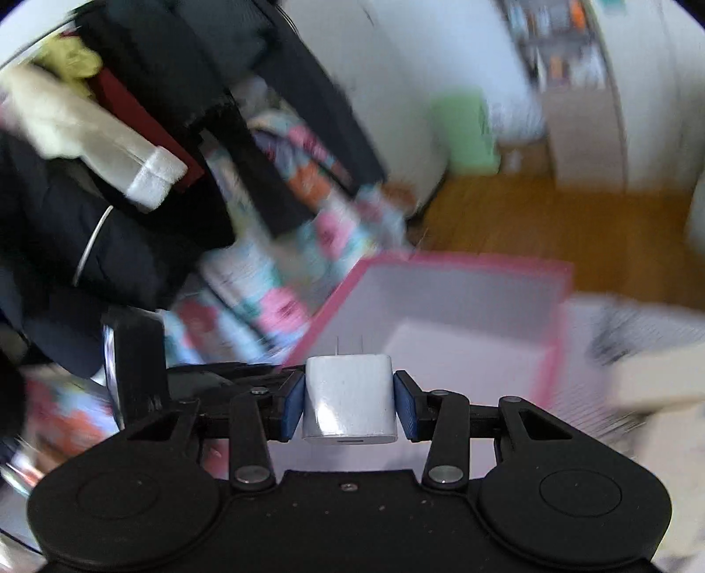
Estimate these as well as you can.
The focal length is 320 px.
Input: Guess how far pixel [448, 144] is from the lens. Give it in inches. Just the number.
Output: 82.8
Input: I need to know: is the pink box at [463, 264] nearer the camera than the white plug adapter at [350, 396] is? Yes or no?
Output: no
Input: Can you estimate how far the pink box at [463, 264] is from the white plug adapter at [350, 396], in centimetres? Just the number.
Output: 18.8
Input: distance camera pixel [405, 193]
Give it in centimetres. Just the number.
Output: 166.6
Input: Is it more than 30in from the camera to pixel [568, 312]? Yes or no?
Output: no
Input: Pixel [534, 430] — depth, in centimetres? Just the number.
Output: 7.7
